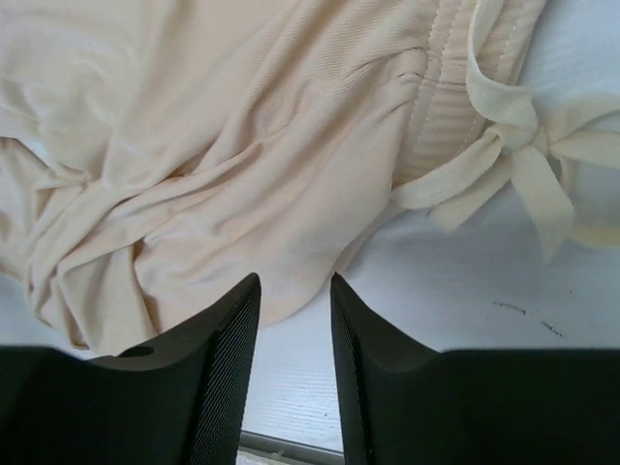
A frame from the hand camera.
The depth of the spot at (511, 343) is 20 cm.
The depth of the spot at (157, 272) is 31 cm.
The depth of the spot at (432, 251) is 20 cm.
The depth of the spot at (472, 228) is 18 cm.
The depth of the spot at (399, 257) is 21 cm.
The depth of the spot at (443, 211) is 18 cm.
